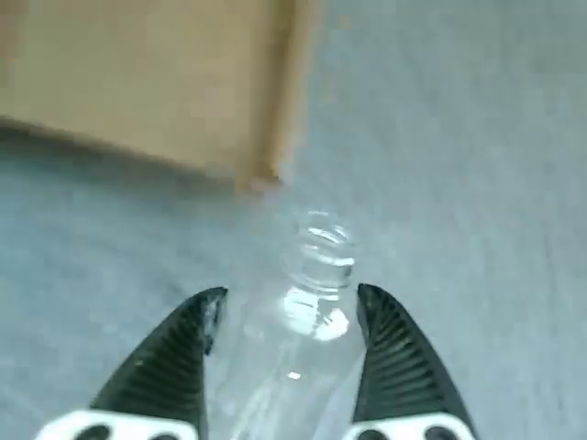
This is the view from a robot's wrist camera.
Can you tell how far the spot at column 40, row 214 is from the camera? Tell me briefly.
Depth: 21.7 centimetres.
What distance is the spot at column 337, row 104 from the camera at? Tell me briefly.
I'd estimate 26.0 centimetres.
How far does the spot at column 16, row 126 lie from the point of view of this shot? Tell me briefly.
The depth is 20.7 centimetres.
How much farther away does the spot at column 374, row 218 sit than the spot at column 276, row 138? Tell me briefly.
The gap is 4.0 centimetres.
Give me the range from the camera to the spot at column 557, row 126. Tell me briefly.
Somewhere near 30.4 centimetres.
Find the distance between the spot at column 206, row 280 and the camera. Tell me briefly.
23.5 centimetres, roughly.
How far does the spot at column 16, row 126 sit from the spot at column 374, row 218? Tell me briefly.
Just about 20.2 centimetres.
Please compute the straight-line distance between the spot at column 557, row 126 and the spot at column 337, row 104. Tell me briefly.
My estimate is 17.1 centimetres.
